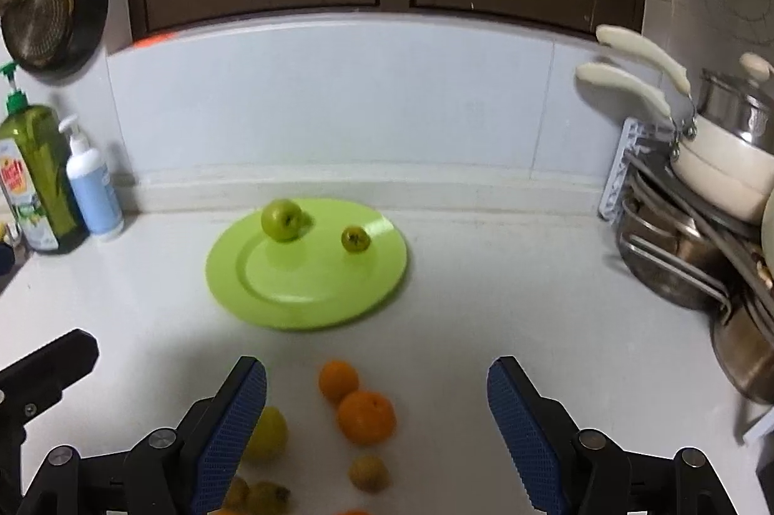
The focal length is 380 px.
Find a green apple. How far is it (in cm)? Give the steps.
Pixel: (283, 217)
Endpoints: (261, 221), (304, 221)
Span in the image = 304 - 261 = 43 px
Real span: about 5.1 cm
Depth = focal length * real span / span in the image = 380 * 5.1 / 43 = 45.1 cm
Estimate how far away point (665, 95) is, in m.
0.403
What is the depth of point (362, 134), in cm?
47.8
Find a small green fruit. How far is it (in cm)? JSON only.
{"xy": [269, 439], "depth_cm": 23.2}
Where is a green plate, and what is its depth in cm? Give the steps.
Pixel: (307, 282)
Endpoints: (212, 292), (401, 237)
Span in the image = sqrt((401 - 212)^2 + (292 - 237)^2) = 197 px
Real span: about 21.8 cm
Depth = focal length * real span / span in the image = 380 * 21.8 / 197 = 42.1 cm
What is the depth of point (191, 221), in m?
0.504
